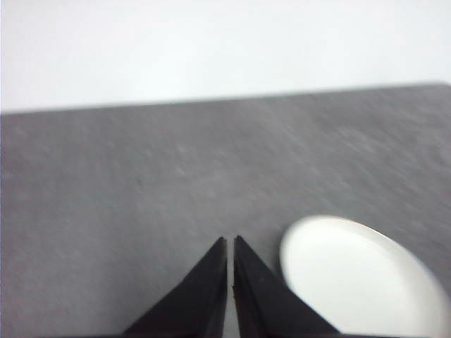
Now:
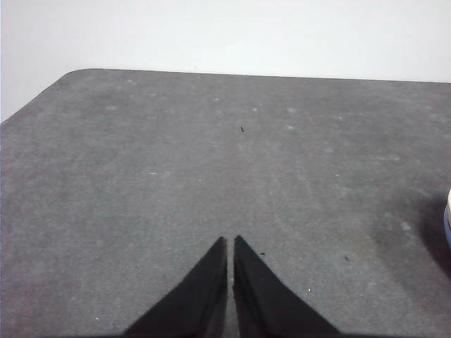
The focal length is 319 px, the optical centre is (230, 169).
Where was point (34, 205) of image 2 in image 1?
out of view
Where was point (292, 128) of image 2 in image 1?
[183, 173]
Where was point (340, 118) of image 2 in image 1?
[223, 154]
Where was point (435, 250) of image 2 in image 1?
hidden
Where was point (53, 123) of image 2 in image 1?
out of view
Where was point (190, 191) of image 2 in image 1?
[99, 268]
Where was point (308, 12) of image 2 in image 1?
[187, 48]
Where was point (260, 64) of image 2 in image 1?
[150, 95]
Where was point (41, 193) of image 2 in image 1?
out of view
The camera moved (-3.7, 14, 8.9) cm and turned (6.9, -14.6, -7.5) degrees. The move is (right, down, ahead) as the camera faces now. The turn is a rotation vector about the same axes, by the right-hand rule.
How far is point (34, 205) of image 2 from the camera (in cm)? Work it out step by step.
Match in image 1: out of view, so can't triangulate
Depth by eye ≈ 31.0 cm
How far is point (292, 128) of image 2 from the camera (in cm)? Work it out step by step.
Match in image 1: (183, 173)
Lens distortion: small
Without the rotation = (183, 173) rotated by (-6.9, 14.6, 7.5) degrees = (262, 211)
Shift in y = 211 - 128 = 83 px
Pixels from centre = 211 - 169 = 42 px
Depth = (focal length * move down - pixels from centre * move ahead) / shift = (319 * 14 - 42 * 8.9) / 83 = (4466 - 373.8) / 83 = 4092.2 / 83 = 49.3 cm
